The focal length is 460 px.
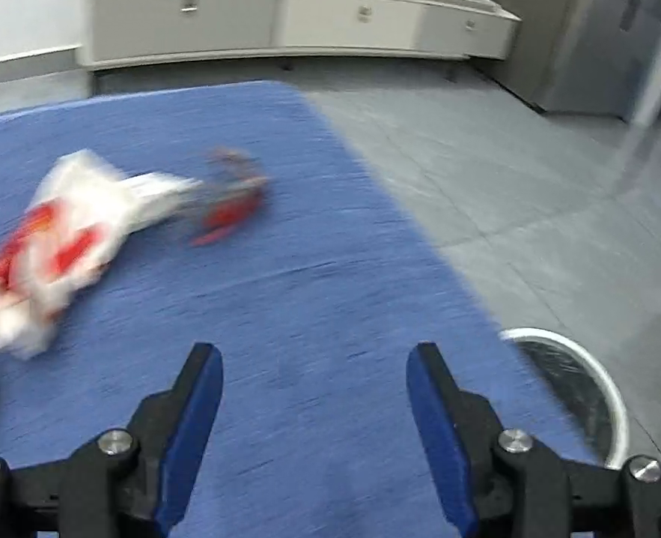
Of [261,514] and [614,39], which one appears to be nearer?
[261,514]

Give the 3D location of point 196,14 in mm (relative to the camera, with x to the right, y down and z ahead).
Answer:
(-407, -769, 1203)

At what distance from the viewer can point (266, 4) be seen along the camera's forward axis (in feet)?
4.223

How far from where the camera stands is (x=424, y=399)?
0.103 metres

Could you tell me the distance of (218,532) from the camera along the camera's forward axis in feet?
0.594

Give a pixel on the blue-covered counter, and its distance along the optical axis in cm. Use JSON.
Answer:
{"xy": [248, 328], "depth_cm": 26.3}

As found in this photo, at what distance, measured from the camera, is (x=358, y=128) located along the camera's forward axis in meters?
1.411

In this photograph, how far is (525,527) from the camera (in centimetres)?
5.9

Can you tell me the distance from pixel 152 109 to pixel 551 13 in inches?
76.92

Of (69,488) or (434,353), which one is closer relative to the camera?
(69,488)

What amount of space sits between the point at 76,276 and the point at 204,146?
0.594 ft

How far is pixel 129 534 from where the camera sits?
6.3 cm

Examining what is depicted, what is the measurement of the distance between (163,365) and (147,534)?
17.8 centimetres

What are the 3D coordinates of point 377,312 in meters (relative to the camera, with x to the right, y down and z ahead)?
(0.030, 0.028, 0.291)

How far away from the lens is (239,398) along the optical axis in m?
0.232

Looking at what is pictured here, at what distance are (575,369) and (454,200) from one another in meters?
0.745

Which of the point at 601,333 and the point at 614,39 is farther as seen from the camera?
the point at 614,39

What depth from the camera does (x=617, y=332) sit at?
100.4cm
